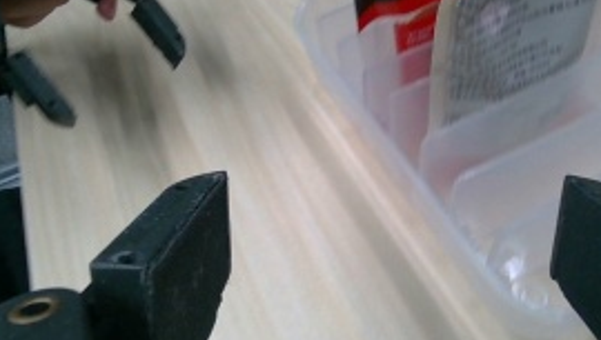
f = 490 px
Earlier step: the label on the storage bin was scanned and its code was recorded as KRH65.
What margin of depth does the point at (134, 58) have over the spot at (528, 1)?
About 202 millimetres
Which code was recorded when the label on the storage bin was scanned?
KRH65
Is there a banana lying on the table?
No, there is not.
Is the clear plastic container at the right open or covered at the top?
The clear plastic container is open at the top.
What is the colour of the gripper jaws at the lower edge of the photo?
Black
